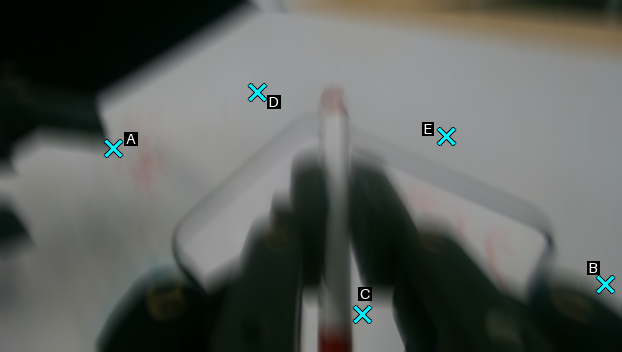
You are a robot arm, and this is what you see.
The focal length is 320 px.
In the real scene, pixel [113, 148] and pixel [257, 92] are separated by 16 centimeters, point to point.
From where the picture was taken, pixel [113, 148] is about 34 centimeters away.
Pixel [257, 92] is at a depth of 35 centimeters.
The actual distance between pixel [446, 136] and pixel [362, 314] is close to 15 centimeters.
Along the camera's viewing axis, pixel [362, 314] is 17 centimeters out.
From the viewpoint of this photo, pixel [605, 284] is 16 centimeters away.
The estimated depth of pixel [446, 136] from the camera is 25 centimeters.
